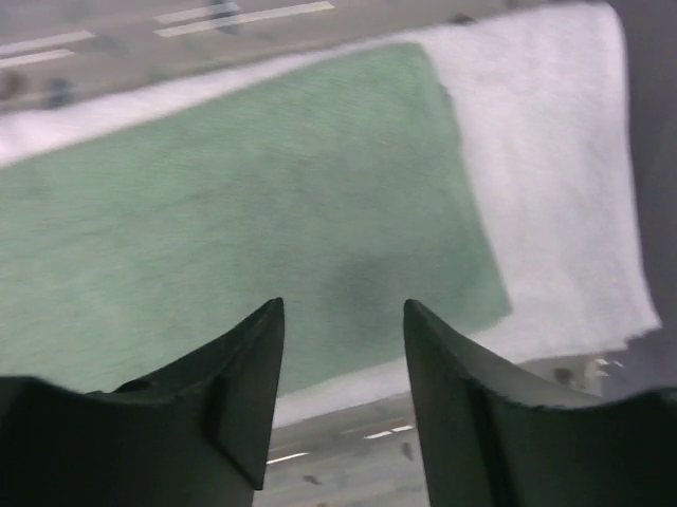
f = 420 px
Input: In the direction the gripper is pointing, how far off is the green towel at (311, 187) (inches)?
Output: ~2.2 inches.
Input: Is the green towel leftward or rightward of the gripper?
Output: Left.
